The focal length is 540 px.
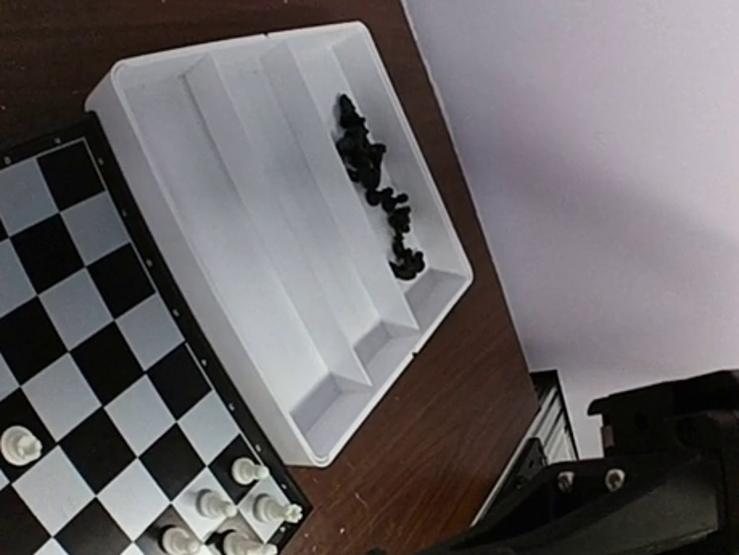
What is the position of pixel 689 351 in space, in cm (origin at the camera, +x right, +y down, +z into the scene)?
(41.1, 9.5, 60.9)

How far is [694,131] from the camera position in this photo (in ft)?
1.734

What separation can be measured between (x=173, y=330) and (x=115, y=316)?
0.037 metres

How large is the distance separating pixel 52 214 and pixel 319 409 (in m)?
0.222

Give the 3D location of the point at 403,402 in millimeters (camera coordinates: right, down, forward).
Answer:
(29, 110, 465)

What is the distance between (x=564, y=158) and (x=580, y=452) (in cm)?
45.0

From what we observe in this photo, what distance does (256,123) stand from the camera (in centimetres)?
39.0

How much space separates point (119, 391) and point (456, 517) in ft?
1.180

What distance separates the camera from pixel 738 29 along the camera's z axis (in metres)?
0.463

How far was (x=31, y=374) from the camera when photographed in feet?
0.734

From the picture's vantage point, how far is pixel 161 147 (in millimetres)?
321

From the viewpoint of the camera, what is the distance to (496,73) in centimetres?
64.1

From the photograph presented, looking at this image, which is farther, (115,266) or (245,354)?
(245,354)

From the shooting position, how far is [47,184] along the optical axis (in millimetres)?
247

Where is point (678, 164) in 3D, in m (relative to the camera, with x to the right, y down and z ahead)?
(0.357, -0.135, 0.552)

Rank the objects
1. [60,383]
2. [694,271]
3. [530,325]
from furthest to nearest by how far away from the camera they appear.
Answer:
[530,325] > [694,271] > [60,383]

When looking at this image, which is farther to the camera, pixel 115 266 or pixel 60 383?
pixel 115 266

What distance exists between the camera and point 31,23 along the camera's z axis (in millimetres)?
260

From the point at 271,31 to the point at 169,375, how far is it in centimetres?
29.6

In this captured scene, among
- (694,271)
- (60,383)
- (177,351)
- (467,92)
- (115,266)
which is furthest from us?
(467,92)

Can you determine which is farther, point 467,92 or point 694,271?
point 467,92

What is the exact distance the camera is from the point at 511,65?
2.057 feet

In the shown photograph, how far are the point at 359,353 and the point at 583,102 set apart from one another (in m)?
0.412
